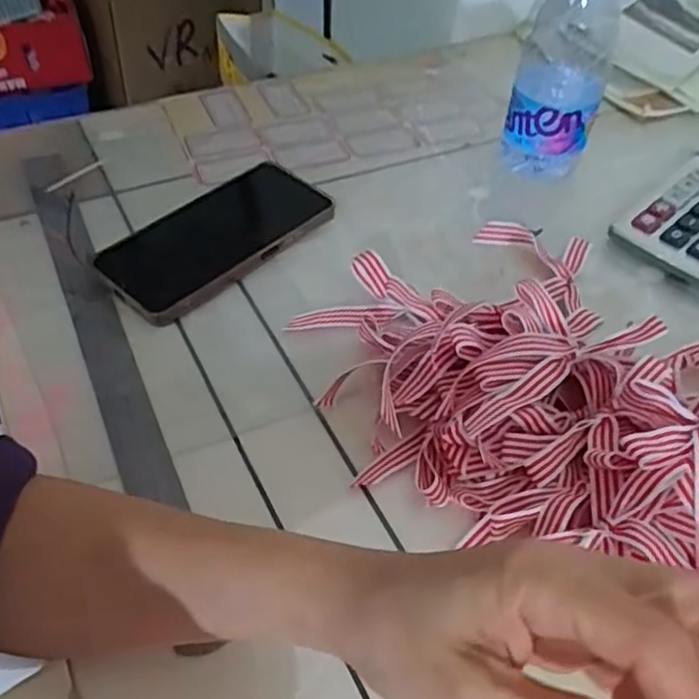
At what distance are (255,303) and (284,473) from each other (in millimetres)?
131

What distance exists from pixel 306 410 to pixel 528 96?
309 millimetres

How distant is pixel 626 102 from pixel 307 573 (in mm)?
570

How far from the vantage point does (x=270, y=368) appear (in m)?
0.419

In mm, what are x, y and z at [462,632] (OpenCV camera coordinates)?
(32, 81, 188)

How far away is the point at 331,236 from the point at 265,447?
18.1cm

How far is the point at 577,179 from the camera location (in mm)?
582

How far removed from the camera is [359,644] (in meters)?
0.201

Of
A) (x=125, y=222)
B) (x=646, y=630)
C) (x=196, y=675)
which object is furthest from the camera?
(x=125, y=222)

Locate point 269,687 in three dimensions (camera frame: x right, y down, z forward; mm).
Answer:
(-35, 149, 286)

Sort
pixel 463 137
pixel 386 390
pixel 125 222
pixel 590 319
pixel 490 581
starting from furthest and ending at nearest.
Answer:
pixel 463 137, pixel 125 222, pixel 590 319, pixel 386 390, pixel 490 581

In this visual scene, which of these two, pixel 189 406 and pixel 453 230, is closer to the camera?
pixel 189 406

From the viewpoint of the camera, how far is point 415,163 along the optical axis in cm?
58.9

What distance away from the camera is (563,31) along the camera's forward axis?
0.523 m

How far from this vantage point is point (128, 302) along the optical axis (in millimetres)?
448

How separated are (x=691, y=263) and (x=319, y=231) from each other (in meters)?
0.258

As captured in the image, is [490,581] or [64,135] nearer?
[490,581]

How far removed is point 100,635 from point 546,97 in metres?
0.466

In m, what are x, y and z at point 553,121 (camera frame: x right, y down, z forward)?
(0.149, -0.162, 0.541)

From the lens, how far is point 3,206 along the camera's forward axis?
20.52 inches

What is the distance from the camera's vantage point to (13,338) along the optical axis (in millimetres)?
435

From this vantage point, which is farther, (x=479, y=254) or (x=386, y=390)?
(x=479, y=254)

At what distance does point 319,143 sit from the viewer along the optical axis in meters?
0.595
